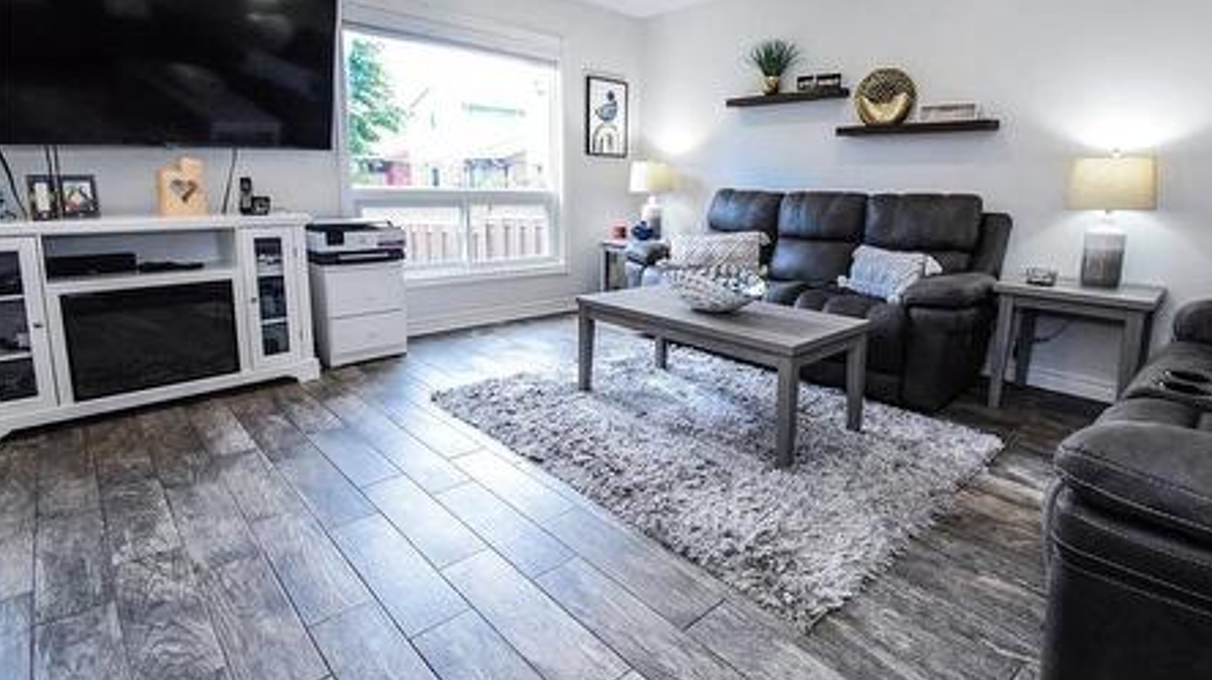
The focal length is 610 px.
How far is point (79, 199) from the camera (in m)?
2.66
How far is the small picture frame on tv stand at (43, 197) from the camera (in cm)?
253.3
